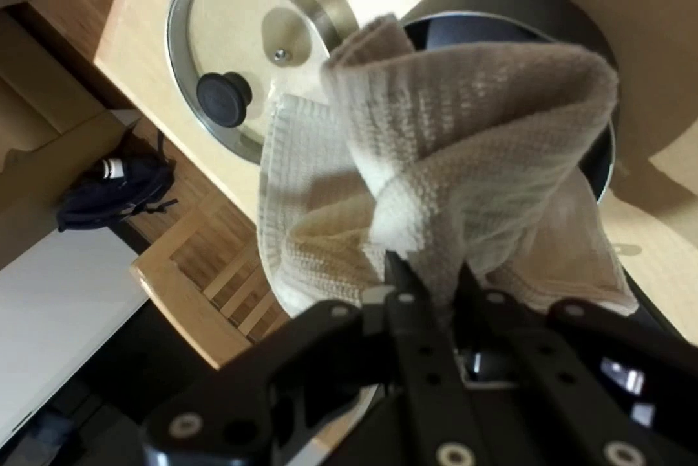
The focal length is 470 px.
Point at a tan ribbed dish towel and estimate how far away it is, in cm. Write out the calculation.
Position in the image: (423, 170)
Opposite edges: (446, 47), (447, 302)
Apparent span = sqrt((447 - 446)^2 + (302 - 47)^2) = 255 px
Physical span: about 7.7 cm
Depth = focal length * physical span / apparent span = 470 * 7.7 / 255 = 14.2 cm
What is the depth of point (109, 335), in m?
2.23
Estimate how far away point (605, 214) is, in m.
0.43
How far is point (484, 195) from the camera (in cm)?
14.6
